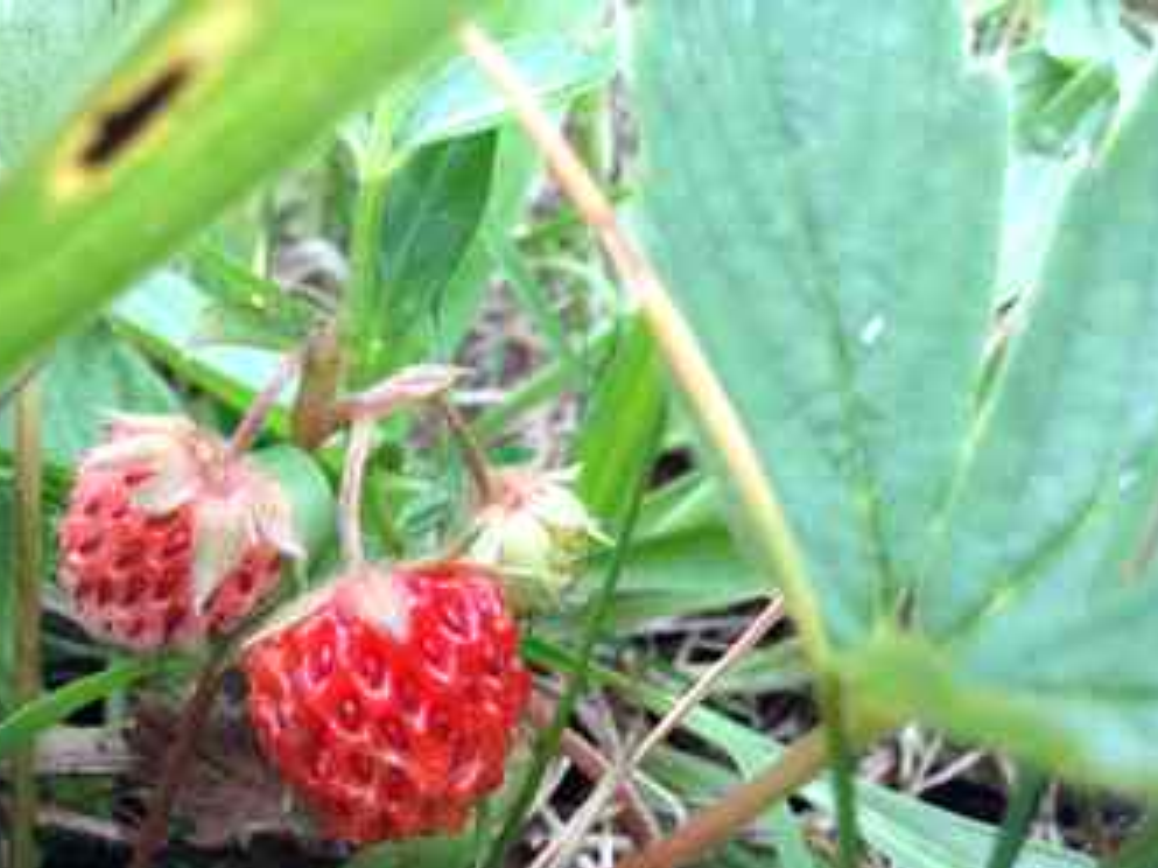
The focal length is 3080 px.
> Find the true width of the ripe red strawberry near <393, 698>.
Approximately 1.3 cm.
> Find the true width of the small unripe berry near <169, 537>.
Approximately 1.2 cm.
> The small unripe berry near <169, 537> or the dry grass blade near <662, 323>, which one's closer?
Going with the dry grass blade.
